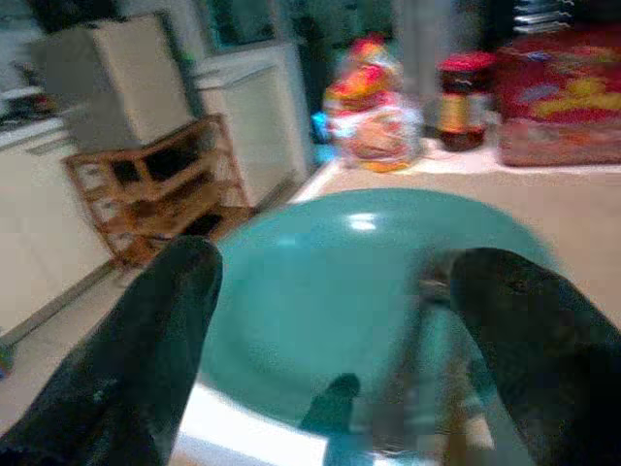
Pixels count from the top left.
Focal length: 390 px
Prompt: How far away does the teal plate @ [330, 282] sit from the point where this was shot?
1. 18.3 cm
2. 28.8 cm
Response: 2

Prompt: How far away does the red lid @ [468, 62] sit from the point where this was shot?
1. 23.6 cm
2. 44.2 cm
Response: 2

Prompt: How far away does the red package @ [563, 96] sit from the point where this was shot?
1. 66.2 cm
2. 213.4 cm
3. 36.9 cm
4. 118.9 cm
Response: 3

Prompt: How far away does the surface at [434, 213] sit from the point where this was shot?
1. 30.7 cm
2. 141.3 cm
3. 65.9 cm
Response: 1

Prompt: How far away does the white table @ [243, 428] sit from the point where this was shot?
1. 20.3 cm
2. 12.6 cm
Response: 1

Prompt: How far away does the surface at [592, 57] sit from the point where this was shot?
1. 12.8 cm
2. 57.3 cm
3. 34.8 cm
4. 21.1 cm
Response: 3

